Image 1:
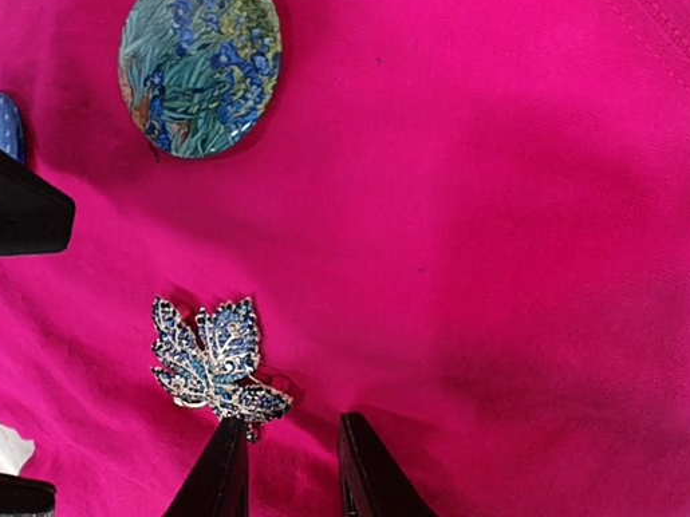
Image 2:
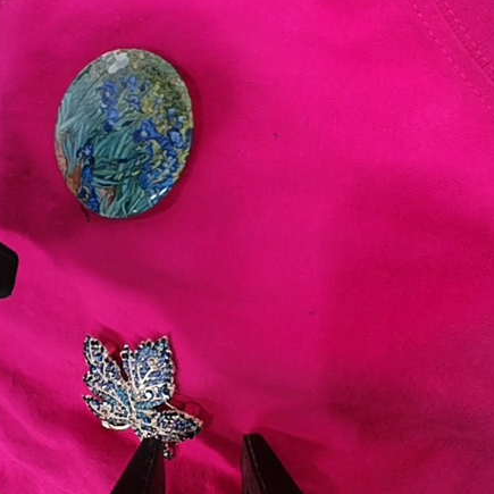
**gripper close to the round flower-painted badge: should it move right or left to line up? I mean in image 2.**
left

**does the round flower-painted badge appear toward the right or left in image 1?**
left

